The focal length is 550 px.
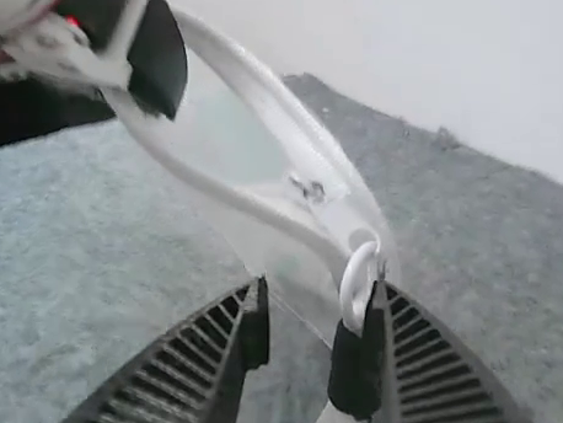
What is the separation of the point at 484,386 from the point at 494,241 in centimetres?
37.0

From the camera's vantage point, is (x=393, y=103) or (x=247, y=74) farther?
(x=393, y=103)

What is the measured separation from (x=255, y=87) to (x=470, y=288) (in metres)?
0.27

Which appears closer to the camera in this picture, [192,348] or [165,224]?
[192,348]

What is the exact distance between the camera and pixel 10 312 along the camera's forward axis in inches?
15.70

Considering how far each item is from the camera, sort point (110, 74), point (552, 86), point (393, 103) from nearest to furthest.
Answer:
point (110, 74) → point (552, 86) → point (393, 103)

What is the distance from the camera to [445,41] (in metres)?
0.58

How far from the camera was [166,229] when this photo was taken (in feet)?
1.55

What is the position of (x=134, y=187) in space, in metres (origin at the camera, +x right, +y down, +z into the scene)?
(-0.138, -0.023, 0.530)

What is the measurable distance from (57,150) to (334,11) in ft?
1.24

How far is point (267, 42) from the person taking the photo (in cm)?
84.8

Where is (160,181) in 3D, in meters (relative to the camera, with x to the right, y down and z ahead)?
(-0.116, -0.029, 0.538)

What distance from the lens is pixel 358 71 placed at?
70.6 centimetres

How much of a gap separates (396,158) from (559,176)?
0.16m

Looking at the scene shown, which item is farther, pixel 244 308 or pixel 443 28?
pixel 443 28

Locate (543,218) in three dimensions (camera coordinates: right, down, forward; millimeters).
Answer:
(222, 6, 460)

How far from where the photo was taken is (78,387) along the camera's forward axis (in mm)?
341

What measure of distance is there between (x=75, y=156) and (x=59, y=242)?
5.96 inches

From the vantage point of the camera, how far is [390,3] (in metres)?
0.63

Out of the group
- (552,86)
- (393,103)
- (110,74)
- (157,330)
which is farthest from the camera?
(393,103)

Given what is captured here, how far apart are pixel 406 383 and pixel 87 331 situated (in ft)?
1.07

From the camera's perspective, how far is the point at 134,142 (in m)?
0.61

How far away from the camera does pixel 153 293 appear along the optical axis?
1.335 feet
